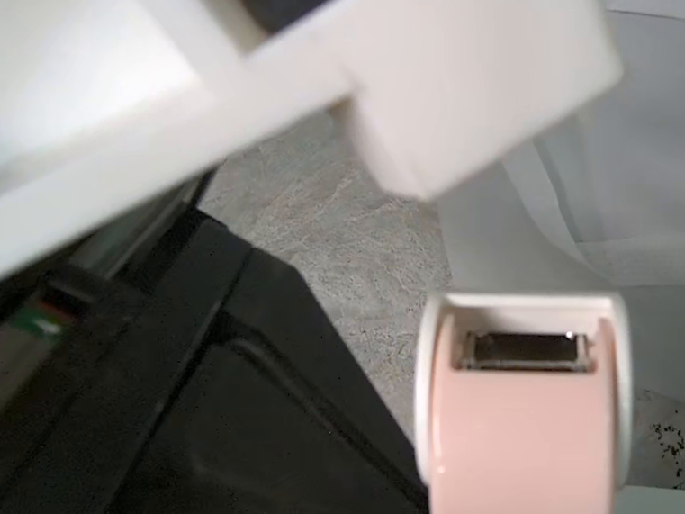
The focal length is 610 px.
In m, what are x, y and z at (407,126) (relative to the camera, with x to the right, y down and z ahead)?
(0.007, -0.013, 0.063)

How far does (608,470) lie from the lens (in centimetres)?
7.3

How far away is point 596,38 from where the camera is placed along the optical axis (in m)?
0.06

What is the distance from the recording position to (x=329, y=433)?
0.11m

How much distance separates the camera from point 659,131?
0.780 feet

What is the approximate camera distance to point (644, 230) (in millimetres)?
258

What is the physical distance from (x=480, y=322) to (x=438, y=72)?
41 millimetres

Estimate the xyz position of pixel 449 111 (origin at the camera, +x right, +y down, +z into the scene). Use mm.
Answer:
(11, -14, 62)

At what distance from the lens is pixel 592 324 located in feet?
0.27

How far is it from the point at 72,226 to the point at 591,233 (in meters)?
0.26

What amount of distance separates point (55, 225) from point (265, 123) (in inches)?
0.91

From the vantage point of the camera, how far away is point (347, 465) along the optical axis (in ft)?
0.35

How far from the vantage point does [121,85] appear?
0.08 metres

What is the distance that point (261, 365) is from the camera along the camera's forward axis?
10.5cm

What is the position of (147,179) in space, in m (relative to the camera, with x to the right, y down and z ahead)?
(-0.018, -0.007, 0.068)

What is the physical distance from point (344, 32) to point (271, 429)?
0.200ft

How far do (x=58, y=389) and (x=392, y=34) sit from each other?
0.06 metres

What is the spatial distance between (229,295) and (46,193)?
0.04 metres
